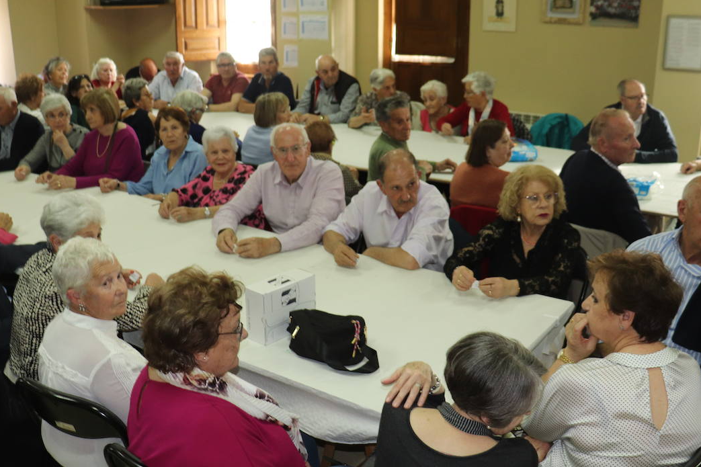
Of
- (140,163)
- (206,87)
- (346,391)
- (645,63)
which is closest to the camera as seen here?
(346,391)

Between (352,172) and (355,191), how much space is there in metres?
0.37

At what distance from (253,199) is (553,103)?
4.75m

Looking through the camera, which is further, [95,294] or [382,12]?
[382,12]

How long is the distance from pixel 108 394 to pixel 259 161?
127 inches

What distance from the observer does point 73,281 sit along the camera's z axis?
7.58 ft

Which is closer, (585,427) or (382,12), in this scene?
(585,427)

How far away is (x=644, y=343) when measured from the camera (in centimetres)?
203

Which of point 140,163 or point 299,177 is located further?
point 140,163

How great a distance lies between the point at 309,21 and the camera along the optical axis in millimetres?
8732

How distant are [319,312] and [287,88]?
5835mm

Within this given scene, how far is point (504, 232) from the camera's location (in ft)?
10.5

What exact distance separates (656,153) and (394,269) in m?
2.93

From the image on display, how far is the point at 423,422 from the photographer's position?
1.82 metres

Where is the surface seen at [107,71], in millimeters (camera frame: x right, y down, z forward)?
(-2554, -1706, 7963)

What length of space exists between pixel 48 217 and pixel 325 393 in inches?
54.3

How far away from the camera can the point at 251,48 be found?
33.6 ft

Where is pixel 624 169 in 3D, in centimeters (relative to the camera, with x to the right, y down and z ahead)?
(185, -43, 513)

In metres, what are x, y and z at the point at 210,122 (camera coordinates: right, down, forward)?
(-1.32, -1.05, 7.15)

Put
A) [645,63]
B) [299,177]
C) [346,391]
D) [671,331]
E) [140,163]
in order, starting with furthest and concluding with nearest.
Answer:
[645,63]
[140,163]
[299,177]
[671,331]
[346,391]

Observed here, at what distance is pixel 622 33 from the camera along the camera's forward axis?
7.19 m

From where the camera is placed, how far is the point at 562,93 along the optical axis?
767cm

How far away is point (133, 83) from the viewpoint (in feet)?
21.8
